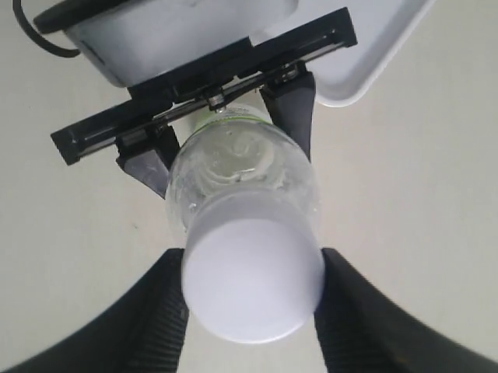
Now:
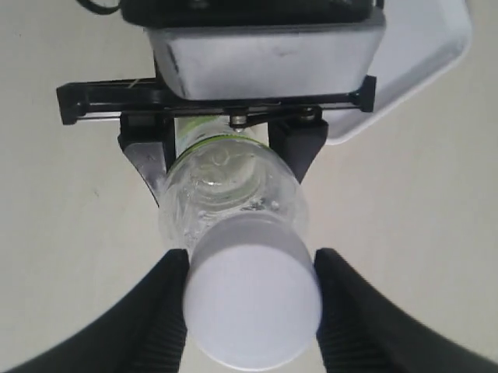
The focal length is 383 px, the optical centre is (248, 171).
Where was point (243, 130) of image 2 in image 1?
[224, 109]
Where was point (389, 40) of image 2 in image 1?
out of view
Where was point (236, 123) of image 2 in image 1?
[215, 104]
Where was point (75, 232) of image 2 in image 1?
[133, 269]
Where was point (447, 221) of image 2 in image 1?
out of view
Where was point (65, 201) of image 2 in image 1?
[116, 242]
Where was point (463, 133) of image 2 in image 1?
[493, 40]
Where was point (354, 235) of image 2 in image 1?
[411, 186]
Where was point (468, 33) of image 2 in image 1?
out of view
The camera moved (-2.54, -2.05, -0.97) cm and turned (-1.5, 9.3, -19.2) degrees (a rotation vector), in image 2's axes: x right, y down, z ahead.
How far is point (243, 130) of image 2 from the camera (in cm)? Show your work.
In image 1: (224, 109)
Lens distortion: small
Corrected for the turn = (224, 109) rotated by (1.5, -9.3, 19.2) degrees = (186, 82)
Shift in x = 186 - 243 = -57 px
Pixels from centre = 186 - 248 = -62 px
Depth = (focal length * move right - pixels from centre * move ahead) / shift = (383 * (-2.54) - (-62) * (-0.97)) / (-57) = (-972.82 - 60.14) / (-57) = -1032.96 / (-57) = 18.1 cm
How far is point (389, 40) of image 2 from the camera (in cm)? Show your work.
In image 1: out of view, so can't triangulate
Depth ~ 35.9 cm
